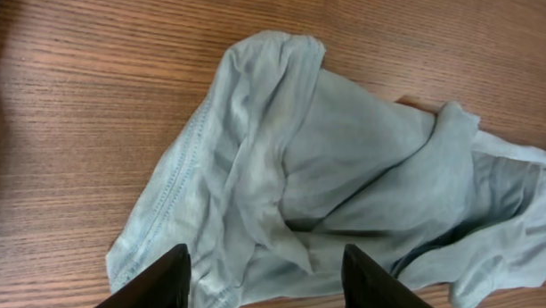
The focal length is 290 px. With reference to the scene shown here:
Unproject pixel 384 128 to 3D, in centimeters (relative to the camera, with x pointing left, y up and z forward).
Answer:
(-7.4, 1.7, 19.3)

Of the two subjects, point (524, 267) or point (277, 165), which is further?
point (524, 267)

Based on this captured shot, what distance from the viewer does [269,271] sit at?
0.680 feet

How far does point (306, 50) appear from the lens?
6.49 inches

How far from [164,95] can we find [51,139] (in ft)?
0.209

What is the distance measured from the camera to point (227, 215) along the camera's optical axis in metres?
0.182

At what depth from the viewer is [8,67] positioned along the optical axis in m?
0.139

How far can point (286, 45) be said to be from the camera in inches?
6.45

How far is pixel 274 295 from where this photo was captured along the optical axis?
0.708ft

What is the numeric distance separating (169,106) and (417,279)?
0.246m

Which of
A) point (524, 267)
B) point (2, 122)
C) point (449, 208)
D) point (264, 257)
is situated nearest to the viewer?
point (2, 122)

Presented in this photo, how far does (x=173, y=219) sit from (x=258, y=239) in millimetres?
54

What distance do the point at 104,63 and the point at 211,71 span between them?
0.057 metres

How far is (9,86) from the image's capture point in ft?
0.461

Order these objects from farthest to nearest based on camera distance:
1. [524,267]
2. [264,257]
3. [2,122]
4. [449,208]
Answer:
[524,267] → [449,208] → [264,257] → [2,122]

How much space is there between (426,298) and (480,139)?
0.169 meters

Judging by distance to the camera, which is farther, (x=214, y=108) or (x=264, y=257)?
(x=264, y=257)

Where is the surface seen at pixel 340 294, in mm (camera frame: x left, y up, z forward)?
(-59, -123, 253)

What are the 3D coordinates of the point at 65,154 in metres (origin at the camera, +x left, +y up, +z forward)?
(0.114, 0.000, 0.156)

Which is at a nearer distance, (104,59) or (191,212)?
(104,59)

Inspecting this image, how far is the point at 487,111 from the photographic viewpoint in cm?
26.0

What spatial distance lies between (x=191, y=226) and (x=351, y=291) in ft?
0.391

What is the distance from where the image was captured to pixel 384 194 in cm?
20.6
